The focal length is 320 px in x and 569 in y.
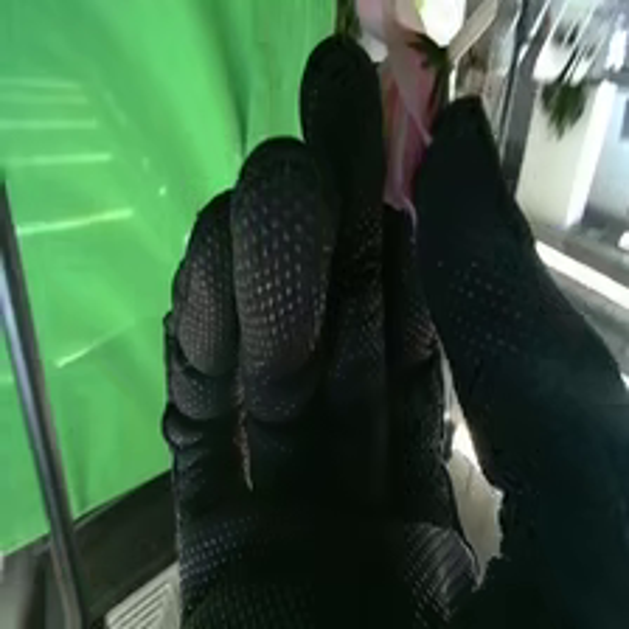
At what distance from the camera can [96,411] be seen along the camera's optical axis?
3.430ft

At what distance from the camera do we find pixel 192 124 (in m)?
1.06

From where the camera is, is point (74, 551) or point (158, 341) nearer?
point (74, 551)

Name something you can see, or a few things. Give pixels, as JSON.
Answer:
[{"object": "pink flower", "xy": [408, 113]}]

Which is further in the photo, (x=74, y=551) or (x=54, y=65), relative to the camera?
(x=54, y=65)

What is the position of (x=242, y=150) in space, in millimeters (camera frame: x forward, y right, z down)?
(1201, -283, -346)

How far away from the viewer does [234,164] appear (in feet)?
3.90

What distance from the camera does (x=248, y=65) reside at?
1.14 meters

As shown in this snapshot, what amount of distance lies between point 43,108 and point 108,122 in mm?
140

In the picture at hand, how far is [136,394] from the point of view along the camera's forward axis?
1119mm

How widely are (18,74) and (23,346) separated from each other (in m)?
0.76

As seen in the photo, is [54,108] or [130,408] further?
[130,408]

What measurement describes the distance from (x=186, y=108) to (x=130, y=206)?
25.1 cm

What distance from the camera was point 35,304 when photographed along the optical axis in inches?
34.48

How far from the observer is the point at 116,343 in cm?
103.7

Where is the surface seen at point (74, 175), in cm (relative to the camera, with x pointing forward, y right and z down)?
(87.0, -67.3, -21.4)

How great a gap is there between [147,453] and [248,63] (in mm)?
903

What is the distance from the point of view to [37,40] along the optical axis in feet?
2.52
